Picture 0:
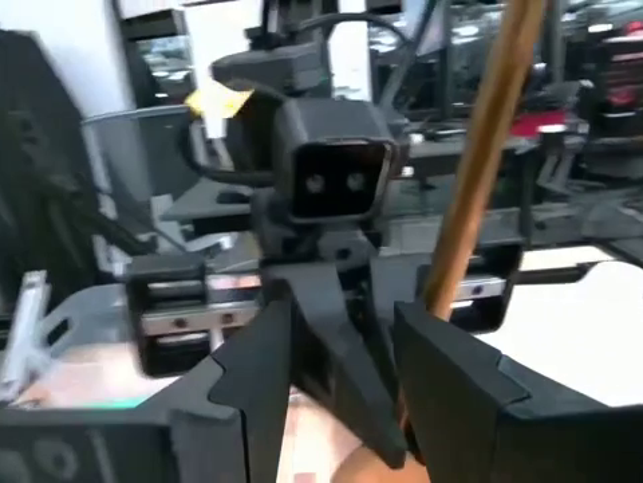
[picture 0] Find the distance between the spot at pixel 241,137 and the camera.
Approx. 23.4cm.
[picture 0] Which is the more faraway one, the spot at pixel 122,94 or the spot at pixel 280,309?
The spot at pixel 122,94.
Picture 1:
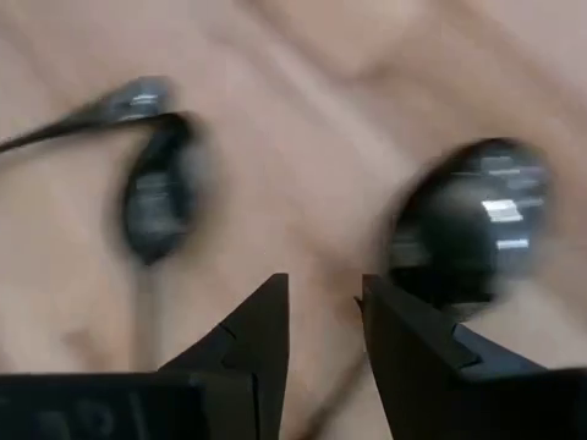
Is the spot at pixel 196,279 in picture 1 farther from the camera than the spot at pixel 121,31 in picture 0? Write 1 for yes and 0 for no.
0
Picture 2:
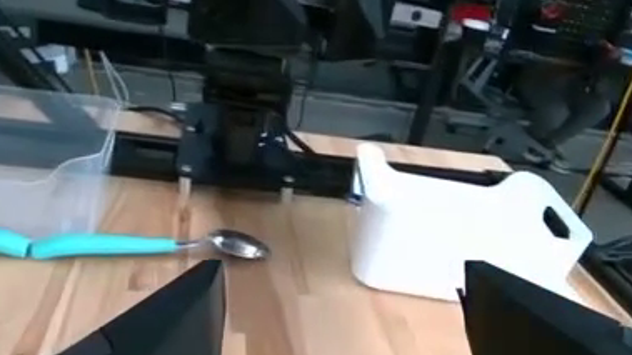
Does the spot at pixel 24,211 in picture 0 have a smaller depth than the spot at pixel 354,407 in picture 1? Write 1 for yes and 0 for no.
0
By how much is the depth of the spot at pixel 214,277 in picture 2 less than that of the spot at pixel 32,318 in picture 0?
40.7cm.
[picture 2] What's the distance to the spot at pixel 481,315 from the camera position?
Approx. 9.6cm.
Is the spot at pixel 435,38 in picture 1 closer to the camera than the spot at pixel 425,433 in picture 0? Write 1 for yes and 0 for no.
0
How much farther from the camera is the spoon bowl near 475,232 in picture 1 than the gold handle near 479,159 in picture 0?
4.3cm.
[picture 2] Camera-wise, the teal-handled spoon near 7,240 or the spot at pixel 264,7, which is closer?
The spot at pixel 264,7.
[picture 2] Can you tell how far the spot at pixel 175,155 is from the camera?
Approx. 57.6cm.
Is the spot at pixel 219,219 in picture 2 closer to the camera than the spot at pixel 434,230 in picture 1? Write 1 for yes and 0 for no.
0
